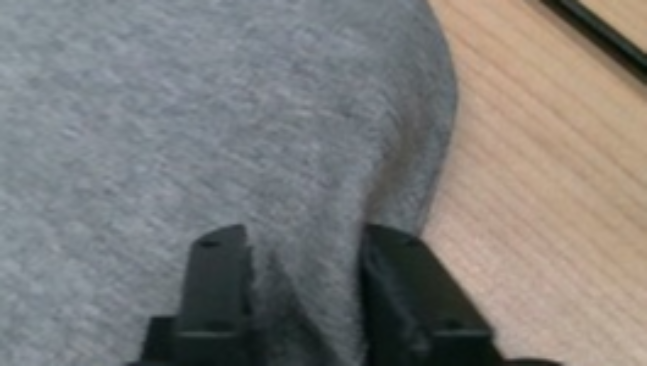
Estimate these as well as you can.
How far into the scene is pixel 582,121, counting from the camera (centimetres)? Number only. 13.0
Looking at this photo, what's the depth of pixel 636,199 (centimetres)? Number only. 12.4
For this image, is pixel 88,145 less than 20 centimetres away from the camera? Yes.
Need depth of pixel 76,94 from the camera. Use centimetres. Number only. 11.2
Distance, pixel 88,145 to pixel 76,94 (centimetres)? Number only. 1.2
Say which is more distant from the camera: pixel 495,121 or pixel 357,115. pixel 495,121
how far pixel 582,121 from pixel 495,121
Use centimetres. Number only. 1.6
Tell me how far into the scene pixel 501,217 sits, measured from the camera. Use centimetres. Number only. 12.1
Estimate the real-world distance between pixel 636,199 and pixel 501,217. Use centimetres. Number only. 2.4
